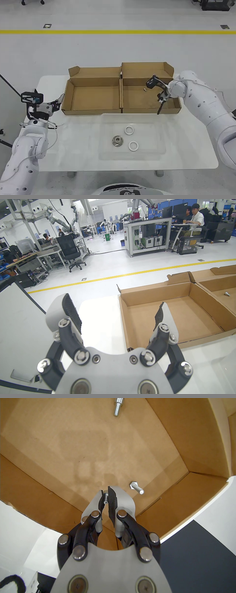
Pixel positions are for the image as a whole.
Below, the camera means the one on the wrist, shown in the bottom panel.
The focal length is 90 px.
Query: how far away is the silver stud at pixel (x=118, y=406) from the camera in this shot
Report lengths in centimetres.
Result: 11.0
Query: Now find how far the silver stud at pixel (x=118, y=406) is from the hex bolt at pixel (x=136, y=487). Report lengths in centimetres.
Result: 11.3
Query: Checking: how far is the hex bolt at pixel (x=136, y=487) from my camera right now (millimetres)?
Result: 142
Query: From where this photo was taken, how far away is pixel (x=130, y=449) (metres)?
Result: 0.140
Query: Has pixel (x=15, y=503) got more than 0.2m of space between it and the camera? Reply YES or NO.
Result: NO
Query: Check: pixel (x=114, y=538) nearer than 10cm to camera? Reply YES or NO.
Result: NO
